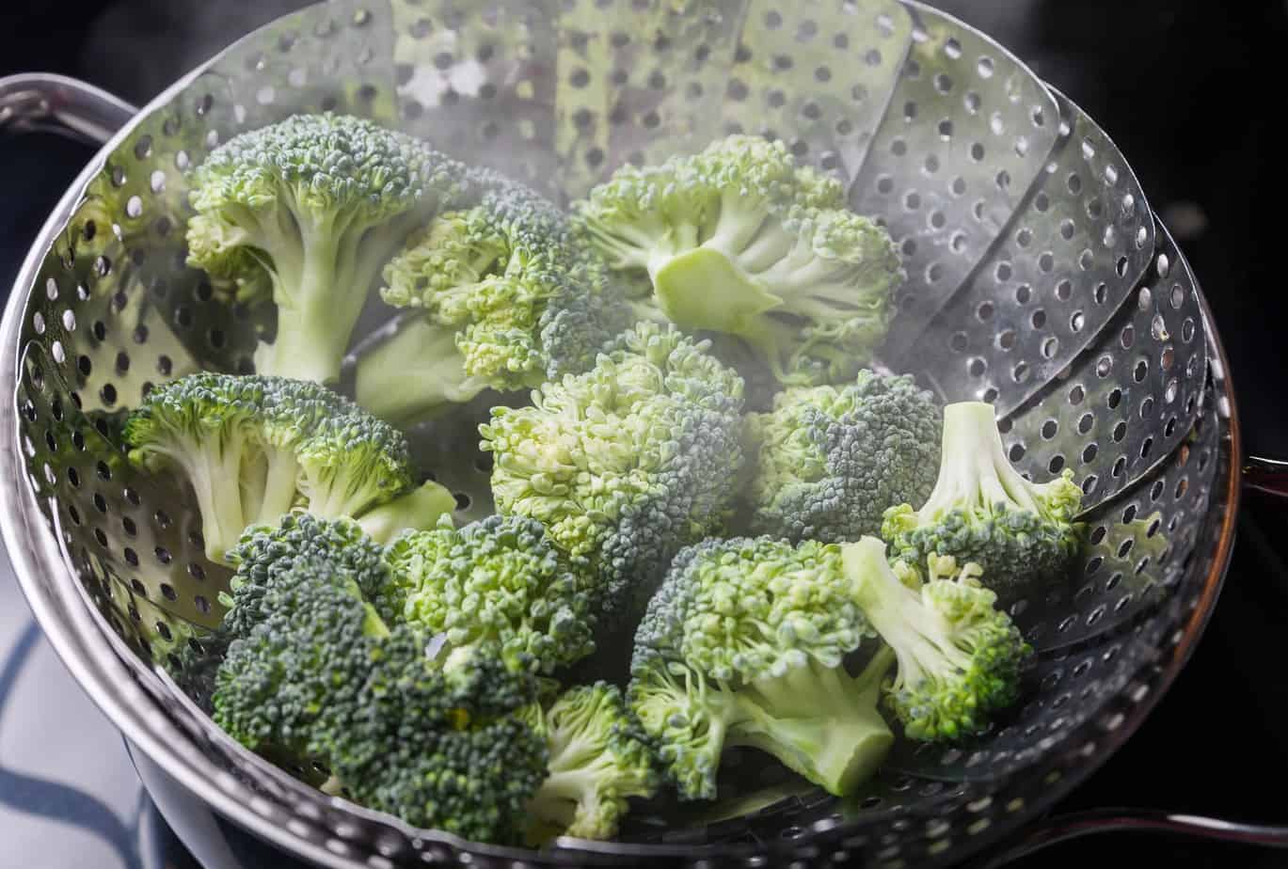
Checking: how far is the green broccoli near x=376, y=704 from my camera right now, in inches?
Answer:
Around 11.7 in
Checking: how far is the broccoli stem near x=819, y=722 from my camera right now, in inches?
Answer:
Around 12.4 in
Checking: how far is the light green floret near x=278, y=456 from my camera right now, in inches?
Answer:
Around 13.6 in
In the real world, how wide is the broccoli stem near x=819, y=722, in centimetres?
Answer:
Around 2.7 cm
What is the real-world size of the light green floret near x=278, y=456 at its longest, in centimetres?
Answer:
Around 6.5 cm
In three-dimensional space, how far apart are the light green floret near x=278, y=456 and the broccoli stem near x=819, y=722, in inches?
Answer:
Around 4.6 in
